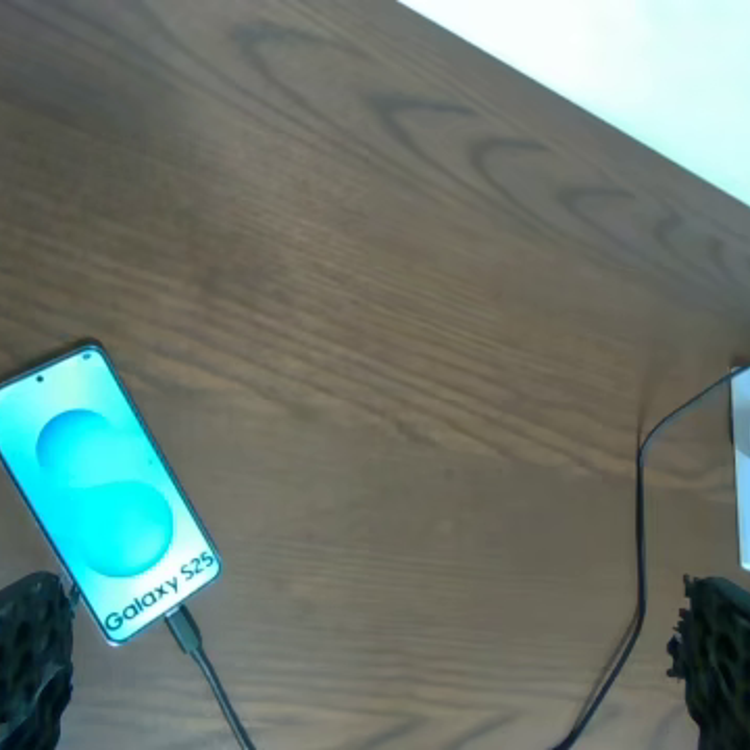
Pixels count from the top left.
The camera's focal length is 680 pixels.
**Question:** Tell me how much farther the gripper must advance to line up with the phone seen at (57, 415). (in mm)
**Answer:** 231

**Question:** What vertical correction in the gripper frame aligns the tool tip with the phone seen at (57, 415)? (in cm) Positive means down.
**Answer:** 9.9

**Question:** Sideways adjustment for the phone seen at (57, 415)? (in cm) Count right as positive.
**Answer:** -16.3

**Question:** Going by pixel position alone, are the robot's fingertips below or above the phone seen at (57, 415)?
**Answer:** below

